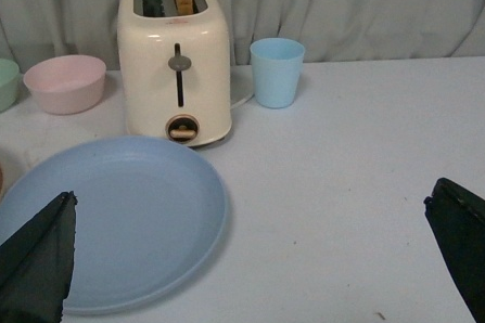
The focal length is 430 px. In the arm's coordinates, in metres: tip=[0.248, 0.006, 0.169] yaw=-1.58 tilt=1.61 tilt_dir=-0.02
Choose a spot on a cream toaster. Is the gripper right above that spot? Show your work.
Cream toaster: at (174, 54)
Going straight down, the gripper lands: below the image
Offset right in the image ~ -0.038 m
Offset up in the image ~ 0.361 m
Image right, in the arm's axes = (cos(yaw), sin(yaw)) = (cos(-1.58), sin(-1.58)) = (-0.009, -1.000)
Image up, in the arm's axes = (-sin(yaw), cos(yaw)) = (1.000, -0.009)
Move = offset right * image right + offset up * image up = -0.038 * (-0.009, -1.000) + 0.361 * (1.000, -0.009) = (0.361, 0.035) m
New position = tip + move = (0.248, 0.006) + (0.361, 0.035) = (0.609, 0.041) m
Length of the move = sqrt(0.361**2 + 0.035**2) = 0.363 m
Lined up (within 0.02 m)? 0.363 >= 0.02, so no
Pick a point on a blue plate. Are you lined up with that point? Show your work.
Blue plate: at (152, 201)
Going straight down, the gripper lands: below the image
Offset right in the image ~ -0.065 m
Offset up in the image ~ 0.284 m
Image right, in the arm's axes = (cos(yaw), sin(yaw)) = (cos(-1.58), sin(-1.58)) = (-0.009, -1.000)
Image up, in the arm's axes = (-sin(yaw), cos(yaw)) = (1.000, -0.009)
Move = offset right * image right + offset up * image up = -0.065 * (-0.009, -1.000) + 0.284 * (1.000, -0.009) = (0.285, 0.062) m
New position = tip + move = (0.248, 0.006) + (0.285, 0.062) = (0.533, 0.068) m
Length of the move = sqrt(0.285**2 + 0.062**2) = 0.292 m
Lined up (within 0.02 m)? 0.292 >= 0.02, so no
